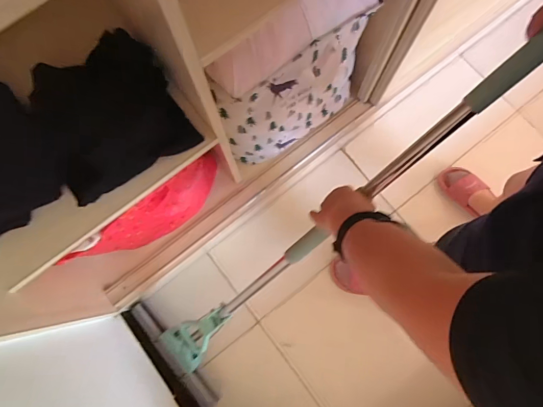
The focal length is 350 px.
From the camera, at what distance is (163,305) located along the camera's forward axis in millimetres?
1091

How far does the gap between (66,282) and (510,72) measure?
96.0 centimetres

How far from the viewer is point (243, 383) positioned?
1066 mm

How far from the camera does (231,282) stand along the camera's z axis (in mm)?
1192

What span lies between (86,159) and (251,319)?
759mm

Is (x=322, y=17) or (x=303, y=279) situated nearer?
(x=322, y=17)

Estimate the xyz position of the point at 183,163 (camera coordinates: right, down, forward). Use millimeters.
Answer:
(-179, -82, 714)

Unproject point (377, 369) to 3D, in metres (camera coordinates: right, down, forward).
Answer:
(0.361, 0.562, 1.187)

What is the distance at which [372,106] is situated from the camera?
3.506 feet

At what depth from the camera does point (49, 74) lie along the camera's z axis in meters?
0.670

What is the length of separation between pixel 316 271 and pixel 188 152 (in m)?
0.711

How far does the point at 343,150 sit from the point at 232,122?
50.2 cm

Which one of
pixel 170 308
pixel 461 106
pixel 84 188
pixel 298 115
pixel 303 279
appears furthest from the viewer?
pixel 303 279

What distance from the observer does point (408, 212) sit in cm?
131.5

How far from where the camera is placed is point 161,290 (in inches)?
43.55

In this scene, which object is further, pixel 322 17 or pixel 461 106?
pixel 322 17

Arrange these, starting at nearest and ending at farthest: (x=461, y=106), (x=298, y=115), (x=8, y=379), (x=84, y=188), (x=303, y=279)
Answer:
(x=461, y=106) → (x=84, y=188) → (x=8, y=379) → (x=298, y=115) → (x=303, y=279)

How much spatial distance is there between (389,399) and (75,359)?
3.093 ft

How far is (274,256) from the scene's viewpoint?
122.2 cm

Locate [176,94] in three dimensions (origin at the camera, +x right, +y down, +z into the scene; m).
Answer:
(-0.193, -0.223, 0.711)

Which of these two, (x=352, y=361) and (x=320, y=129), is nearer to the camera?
(x=320, y=129)

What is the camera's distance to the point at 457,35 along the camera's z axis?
108.3 centimetres

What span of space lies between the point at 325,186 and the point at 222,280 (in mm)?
473
